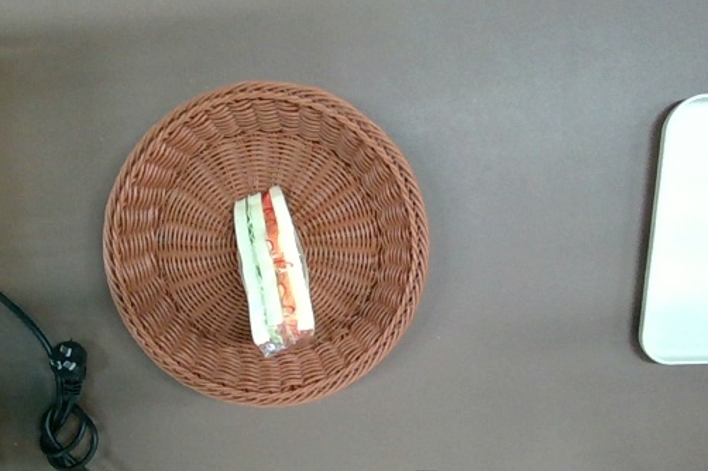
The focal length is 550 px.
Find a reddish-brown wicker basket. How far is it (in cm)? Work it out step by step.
Location: (161, 282)
Edge pixels: (103, 244), (428, 244)
Size in pixels = 428 - 103 = 325 px
Actual size ≈ 29.1 cm
Distance from the camera = focal length × actual size / size in pixels = 550 × 29.1 / 325 = 49.2 cm
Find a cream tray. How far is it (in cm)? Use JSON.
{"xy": [704, 227], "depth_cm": 54.0}
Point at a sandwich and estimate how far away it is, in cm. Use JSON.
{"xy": [274, 272], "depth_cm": 45.4}
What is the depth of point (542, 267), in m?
0.55
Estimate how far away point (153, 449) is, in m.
0.59
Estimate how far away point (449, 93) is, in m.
0.52
